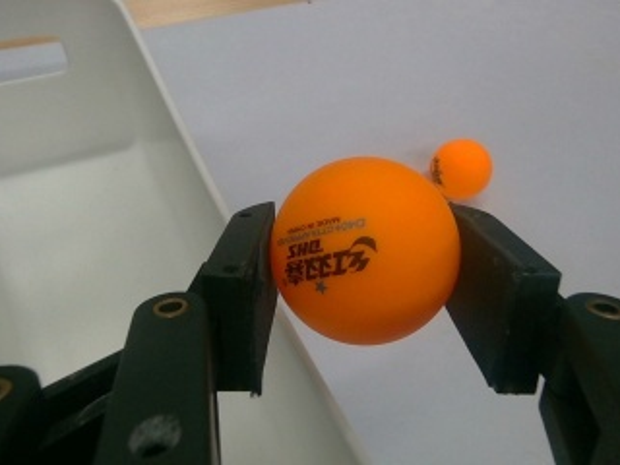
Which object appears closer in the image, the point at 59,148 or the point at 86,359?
the point at 86,359

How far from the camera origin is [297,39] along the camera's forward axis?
34.7cm

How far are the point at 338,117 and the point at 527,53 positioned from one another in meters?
0.223

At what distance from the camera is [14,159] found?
0.232 m

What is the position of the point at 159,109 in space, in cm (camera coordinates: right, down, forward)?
(-6.4, -5.2, 17.9)

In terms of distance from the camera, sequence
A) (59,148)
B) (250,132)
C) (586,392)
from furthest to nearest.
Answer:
(250,132), (59,148), (586,392)

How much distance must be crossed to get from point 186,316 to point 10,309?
18.4 centimetres

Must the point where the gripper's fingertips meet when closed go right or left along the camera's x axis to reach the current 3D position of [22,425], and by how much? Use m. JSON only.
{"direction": "left", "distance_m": 0.048}

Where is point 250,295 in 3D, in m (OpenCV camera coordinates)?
(-0.011, 0.011, 0.077)

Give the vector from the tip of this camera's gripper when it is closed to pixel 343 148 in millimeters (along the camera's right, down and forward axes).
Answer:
(13, -62, 187)

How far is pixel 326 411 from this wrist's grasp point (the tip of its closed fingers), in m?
0.052

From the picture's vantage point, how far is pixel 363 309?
84 mm

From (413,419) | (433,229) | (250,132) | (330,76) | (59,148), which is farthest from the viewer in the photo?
(330,76)

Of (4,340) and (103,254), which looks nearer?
(4,340)

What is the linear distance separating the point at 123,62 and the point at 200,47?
0.126m

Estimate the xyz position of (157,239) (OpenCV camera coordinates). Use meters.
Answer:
(-0.085, 0.004, 0.236)

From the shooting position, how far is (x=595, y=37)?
430 mm

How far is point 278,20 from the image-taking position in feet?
1.162

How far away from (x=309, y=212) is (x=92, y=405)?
0.051 m

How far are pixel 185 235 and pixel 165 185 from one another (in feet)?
0.113

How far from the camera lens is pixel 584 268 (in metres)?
0.285

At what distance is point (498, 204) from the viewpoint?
0.299 meters

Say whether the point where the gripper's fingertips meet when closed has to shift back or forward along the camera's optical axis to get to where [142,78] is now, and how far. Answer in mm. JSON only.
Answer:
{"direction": "forward", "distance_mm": 80}

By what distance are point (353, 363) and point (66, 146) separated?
20.3 cm

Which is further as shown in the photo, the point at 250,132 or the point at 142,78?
the point at 250,132

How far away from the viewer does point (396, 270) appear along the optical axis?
0.268 ft

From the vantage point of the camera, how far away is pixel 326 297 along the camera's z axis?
85mm
